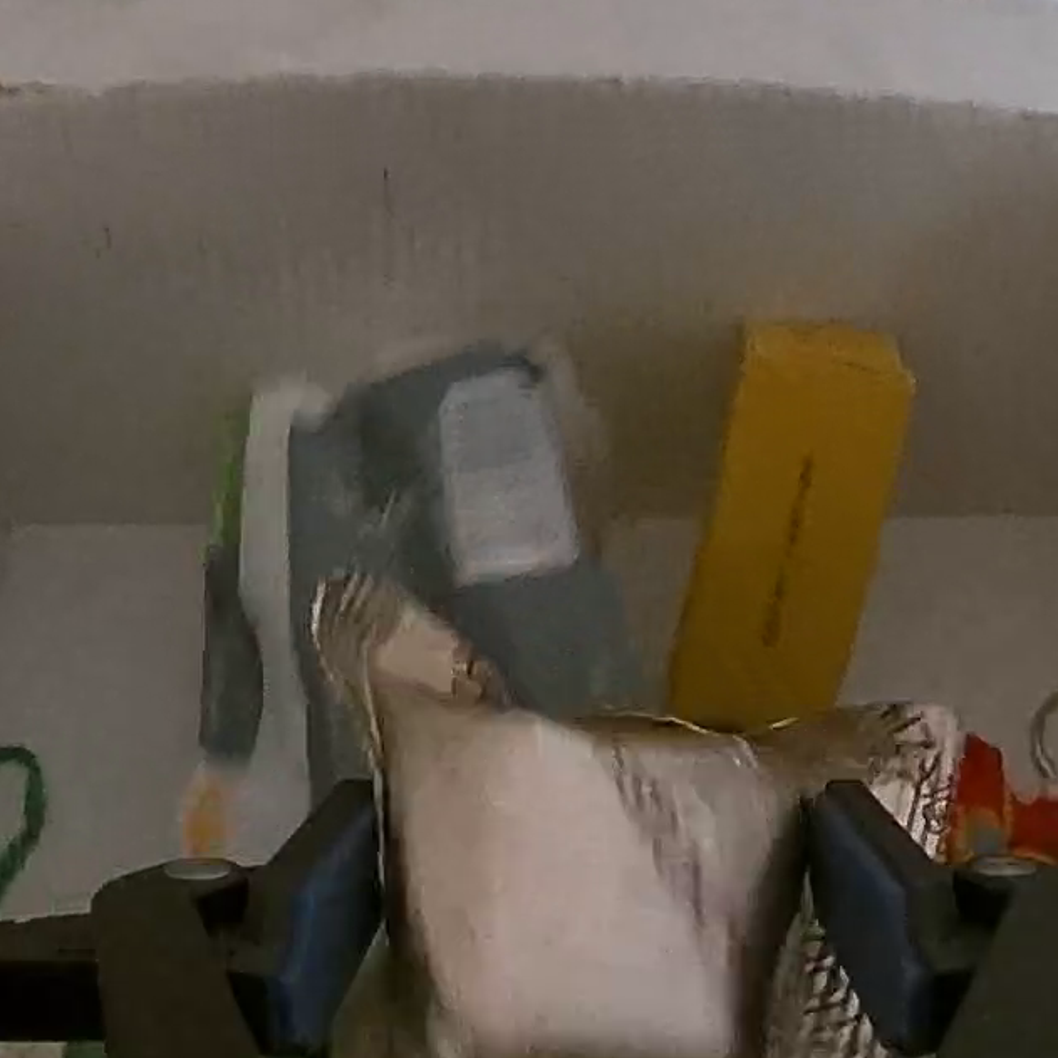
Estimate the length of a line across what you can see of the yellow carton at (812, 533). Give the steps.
Actual size: about 3.0 cm
Edges: (709, 510), (877, 548)
Size in the image = sqrt((877 - 709)^2 + (548 - 510)^2) = 172 px
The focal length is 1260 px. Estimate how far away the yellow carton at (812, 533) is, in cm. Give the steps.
Depth = focal length * actual size / size in the image = 1260 * 3.0 / 172 = 22.0 cm
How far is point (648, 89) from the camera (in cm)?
19.8
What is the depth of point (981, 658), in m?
0.26
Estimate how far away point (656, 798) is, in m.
0.13
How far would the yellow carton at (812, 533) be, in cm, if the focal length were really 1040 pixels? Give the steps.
Depth = focal length * actual size / size in the image = 1040 * 3.0 / 172 = 18.1 cm
